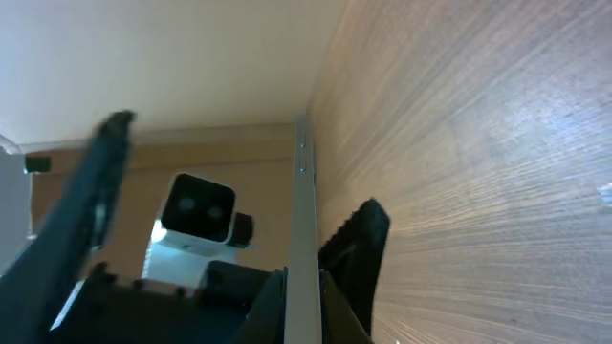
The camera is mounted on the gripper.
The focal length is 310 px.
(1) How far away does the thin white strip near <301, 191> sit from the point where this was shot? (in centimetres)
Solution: roughly 10.8 cm
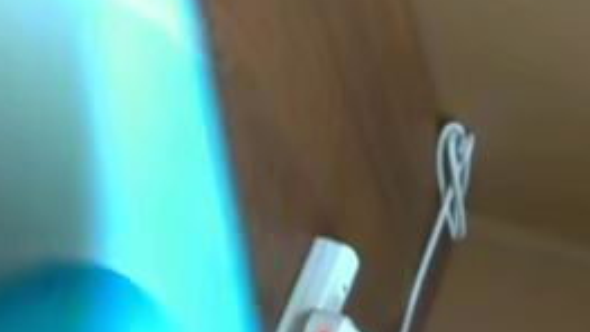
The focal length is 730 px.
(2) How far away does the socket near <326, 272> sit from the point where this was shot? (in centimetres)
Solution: roughly 53.1 cm
